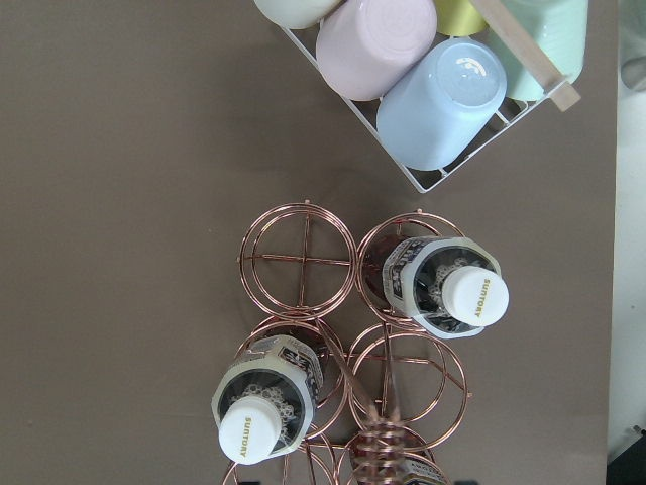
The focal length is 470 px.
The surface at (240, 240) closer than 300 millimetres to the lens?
no

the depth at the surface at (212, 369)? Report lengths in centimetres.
The depth is 45.9 centimetres.

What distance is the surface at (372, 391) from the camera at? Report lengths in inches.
Somewhere near 18.1 inches.

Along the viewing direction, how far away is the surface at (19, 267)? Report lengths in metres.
Maybe 0.460 metres.

